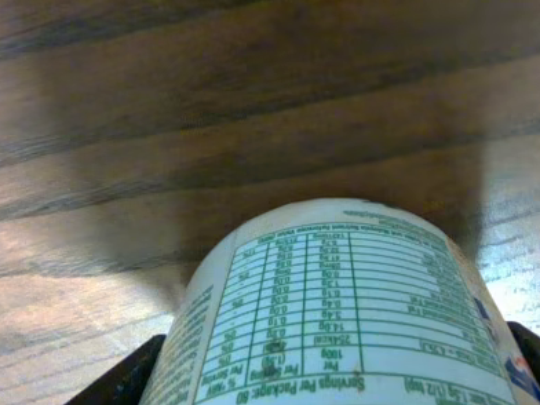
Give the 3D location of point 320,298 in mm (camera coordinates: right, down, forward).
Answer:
(8, 14, 66)

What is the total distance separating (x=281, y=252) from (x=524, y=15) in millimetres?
59

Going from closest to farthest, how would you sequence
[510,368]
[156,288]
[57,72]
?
[510,368] → [57,72] → [156,288]

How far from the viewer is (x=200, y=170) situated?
0.092m

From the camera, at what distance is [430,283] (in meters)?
0.071

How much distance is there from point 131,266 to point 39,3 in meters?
0.055

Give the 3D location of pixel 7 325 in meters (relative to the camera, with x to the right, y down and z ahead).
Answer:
(-0.063, 0.030, 0.117)

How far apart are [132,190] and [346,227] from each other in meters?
0.045

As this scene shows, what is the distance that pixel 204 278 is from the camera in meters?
0.088

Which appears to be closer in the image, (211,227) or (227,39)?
(227,39)

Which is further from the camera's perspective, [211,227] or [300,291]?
[211,227]

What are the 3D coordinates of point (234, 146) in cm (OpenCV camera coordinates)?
(-0.6, -1.1, 8.9)

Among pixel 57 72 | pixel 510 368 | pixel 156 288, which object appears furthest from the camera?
pixel 156 288

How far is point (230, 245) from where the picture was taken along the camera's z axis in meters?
0.091

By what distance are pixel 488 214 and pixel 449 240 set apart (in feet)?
0.035

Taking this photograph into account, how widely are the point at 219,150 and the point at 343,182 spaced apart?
0.026 meters

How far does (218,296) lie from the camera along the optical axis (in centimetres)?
7.7

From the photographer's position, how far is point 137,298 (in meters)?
0.110

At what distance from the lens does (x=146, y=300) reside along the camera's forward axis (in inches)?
4.36

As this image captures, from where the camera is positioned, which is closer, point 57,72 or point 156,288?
point 57,72

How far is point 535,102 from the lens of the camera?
8.0cm

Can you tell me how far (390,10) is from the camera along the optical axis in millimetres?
74

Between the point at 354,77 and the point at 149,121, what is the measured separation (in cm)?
3.9
